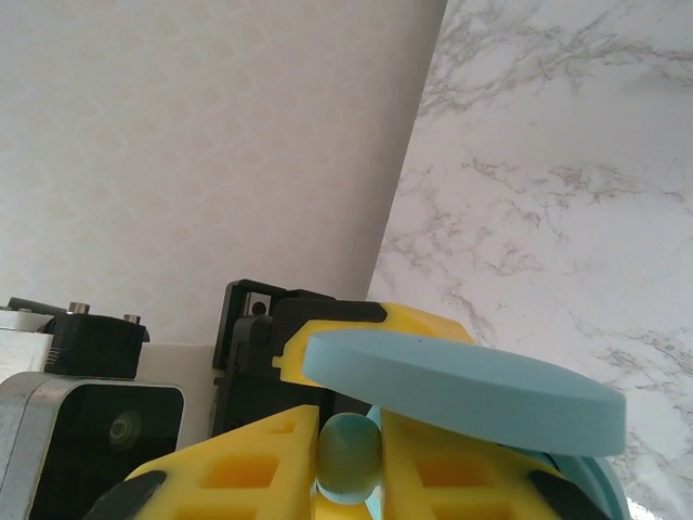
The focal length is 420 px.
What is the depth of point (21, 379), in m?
0.100
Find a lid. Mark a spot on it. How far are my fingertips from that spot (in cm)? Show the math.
Where the fingertips would meet: pixel (352, 420), depth ≈ 9.4 cm
Lid: pixel (496, 395), depth ≈ 5.4 cm
Ahead = object depth - fingertip depth = 5.4 - 9.4 = -4.0 cm
Right of the fingertips ≈ 1.8 cm
Down from the fingertips ≈ -1.8 cm
Distance = √(ahead² + right² + down²) = √((-4.0)² + 1.8² + (-1.8)²) = 4.7 cm
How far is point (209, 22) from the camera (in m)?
0.578
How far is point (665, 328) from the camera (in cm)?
33.0
